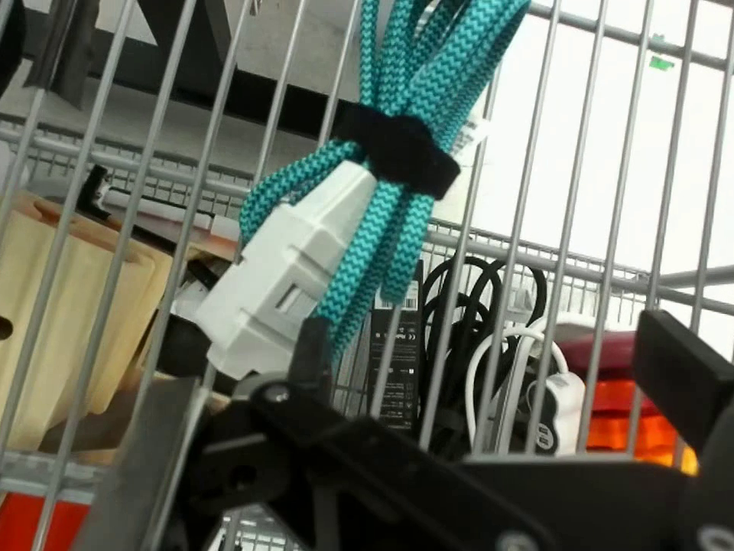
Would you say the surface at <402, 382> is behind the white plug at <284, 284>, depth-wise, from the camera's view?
yes
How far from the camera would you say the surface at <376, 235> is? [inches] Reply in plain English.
The distance from the camera to the surface at <376, 235> is 6.9 in.
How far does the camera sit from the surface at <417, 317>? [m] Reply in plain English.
The camera sees the surface at <417, 317> at a depth of 0.702 m.
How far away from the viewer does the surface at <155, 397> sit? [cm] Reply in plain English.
Along the camera's viewing axis, the surface at <155, 397> is 11.4 cm out.
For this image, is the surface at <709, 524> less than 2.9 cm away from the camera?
no
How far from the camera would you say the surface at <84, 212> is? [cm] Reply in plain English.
The distance between the lens and the surface at <84, 212> is 61.4 cm.
